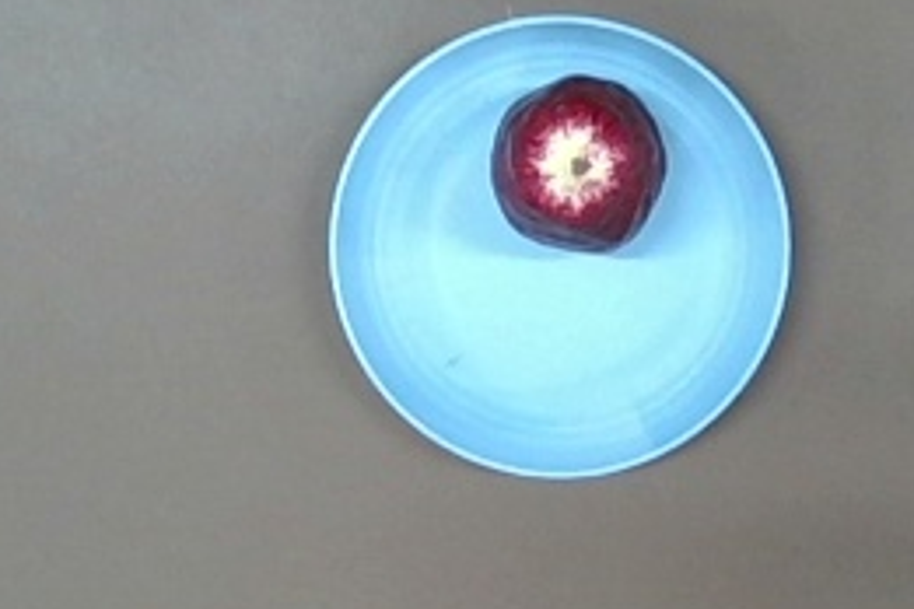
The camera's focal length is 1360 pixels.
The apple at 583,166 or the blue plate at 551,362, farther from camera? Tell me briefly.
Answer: The blue plate is the farther one.
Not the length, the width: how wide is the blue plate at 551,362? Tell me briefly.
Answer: Approximately 20.2cm.
